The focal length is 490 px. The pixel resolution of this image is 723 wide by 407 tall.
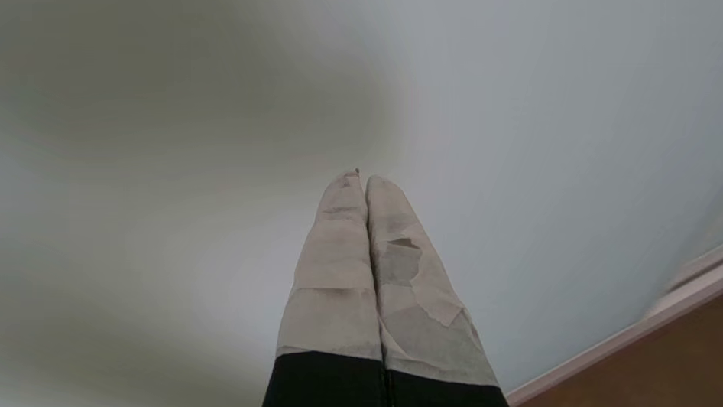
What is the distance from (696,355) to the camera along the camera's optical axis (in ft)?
3.062

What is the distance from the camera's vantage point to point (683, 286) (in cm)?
88.5

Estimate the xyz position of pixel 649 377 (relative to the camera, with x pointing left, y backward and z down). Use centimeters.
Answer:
(-51.6, -92.2, 31.4)

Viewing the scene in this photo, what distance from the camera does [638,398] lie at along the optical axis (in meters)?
0.904

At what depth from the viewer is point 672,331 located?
960mm

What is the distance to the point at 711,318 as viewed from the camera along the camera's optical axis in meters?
0.968

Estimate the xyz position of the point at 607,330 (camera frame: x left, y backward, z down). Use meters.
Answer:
(-0.396, -0.825, 0.206)

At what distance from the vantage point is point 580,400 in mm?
912

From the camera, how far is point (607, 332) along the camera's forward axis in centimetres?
83.6

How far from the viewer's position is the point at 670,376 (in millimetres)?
919

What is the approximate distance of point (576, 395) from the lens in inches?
36.11

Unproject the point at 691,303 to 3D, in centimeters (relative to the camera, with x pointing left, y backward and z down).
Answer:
(-58.2, -91.7, 17.8)
